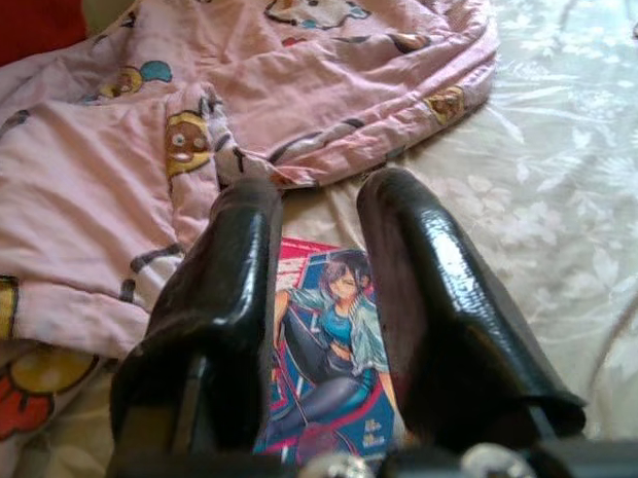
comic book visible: yes
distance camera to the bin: can't see any bin
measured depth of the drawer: not in the image
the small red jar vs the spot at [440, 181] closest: can't see any small red jar
